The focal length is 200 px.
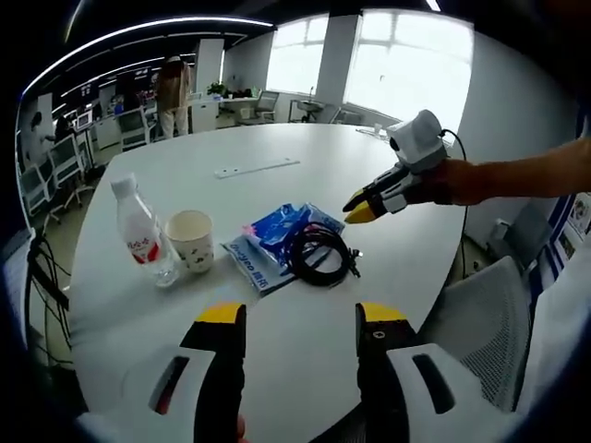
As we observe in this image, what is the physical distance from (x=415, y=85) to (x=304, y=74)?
7.201 feet

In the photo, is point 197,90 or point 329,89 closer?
point 329,89

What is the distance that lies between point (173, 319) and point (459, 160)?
17.73 inches

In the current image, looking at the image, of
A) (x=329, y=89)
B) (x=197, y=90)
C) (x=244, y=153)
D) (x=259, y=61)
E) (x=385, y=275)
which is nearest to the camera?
(x=385, y=275)

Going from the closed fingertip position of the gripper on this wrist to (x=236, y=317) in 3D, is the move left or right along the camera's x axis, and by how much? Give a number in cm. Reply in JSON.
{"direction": "left", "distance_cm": 3.1}

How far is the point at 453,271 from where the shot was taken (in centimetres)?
140.7

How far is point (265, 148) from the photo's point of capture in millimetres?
736

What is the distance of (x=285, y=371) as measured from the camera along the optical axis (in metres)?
0.178

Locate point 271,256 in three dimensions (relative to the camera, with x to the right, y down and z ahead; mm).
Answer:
(-44, 52, 273)

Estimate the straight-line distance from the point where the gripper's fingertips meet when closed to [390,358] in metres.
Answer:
0.078

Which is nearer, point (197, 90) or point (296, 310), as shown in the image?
point (296, 310)

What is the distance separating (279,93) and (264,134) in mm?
2510

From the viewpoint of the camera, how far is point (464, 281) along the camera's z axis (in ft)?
0.860

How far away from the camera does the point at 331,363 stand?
0.191 metres

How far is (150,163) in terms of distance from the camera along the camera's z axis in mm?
542

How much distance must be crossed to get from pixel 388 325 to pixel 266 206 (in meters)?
0.379

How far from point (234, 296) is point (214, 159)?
1.704ft

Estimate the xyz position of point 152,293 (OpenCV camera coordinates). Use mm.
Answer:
(-225, 111, 216)

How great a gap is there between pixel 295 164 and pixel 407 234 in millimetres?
416

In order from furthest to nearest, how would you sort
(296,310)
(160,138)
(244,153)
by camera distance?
(160,138) > (244,153) > (296,310)

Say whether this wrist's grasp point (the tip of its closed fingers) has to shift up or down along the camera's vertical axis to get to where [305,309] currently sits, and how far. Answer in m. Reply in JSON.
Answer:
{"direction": "down", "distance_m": 0.074}

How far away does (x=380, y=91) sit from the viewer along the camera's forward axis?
2.126 m

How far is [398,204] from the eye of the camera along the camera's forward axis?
9.54 inches

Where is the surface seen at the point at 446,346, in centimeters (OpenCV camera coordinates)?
(22.7, 19.9, 19.2)

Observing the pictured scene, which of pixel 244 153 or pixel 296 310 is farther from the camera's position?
pixel 244 153

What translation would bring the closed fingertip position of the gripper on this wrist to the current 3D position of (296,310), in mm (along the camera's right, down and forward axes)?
(-4, 74, 123)

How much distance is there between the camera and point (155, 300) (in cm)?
20.9
